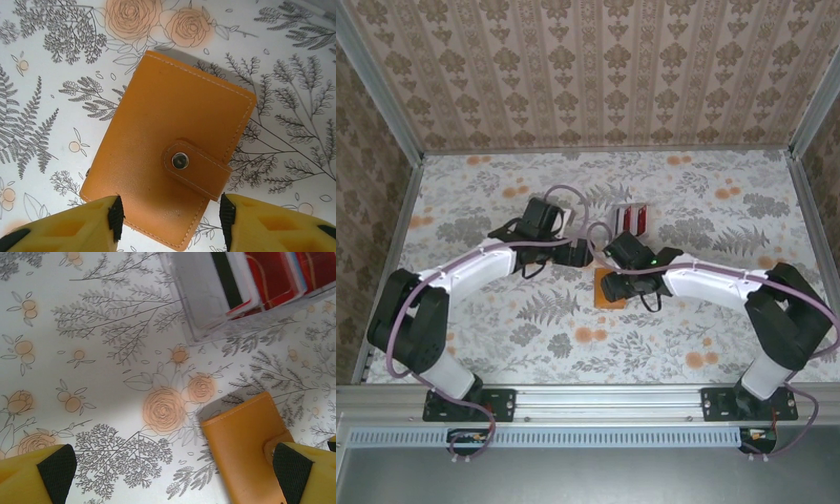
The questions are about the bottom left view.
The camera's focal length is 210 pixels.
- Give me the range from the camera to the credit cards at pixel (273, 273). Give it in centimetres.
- It's about 16.3cm away.
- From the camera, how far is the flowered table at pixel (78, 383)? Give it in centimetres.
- Looks like 17.3cm.
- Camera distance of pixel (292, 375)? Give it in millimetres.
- I'd say 227mm.
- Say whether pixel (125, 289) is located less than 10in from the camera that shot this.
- Yep
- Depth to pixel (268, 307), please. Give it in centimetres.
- About 16.7cm.
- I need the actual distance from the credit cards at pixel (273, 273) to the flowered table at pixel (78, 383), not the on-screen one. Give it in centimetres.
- approx 18.4cm
